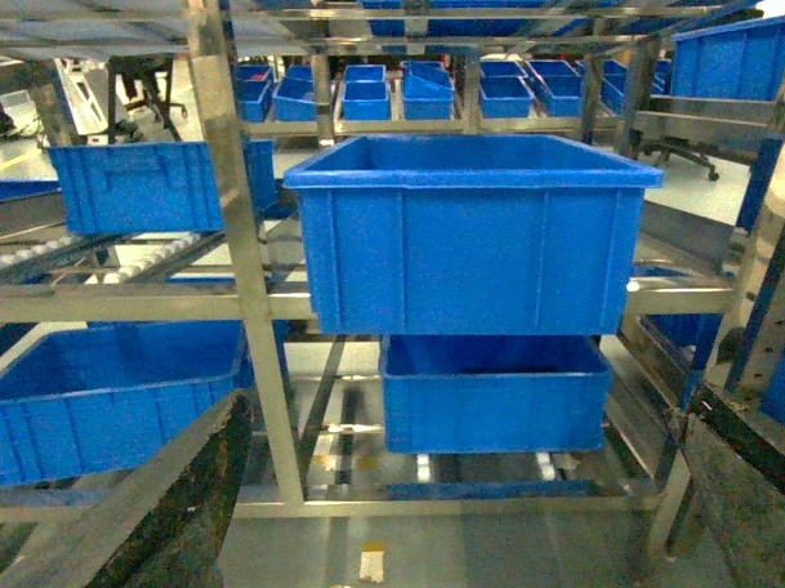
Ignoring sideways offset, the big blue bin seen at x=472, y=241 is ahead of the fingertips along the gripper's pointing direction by 38.5cm.
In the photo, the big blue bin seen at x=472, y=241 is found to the right of the gripper.
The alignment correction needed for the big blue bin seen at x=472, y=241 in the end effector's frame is 3.8cm right and 14.7cm down.
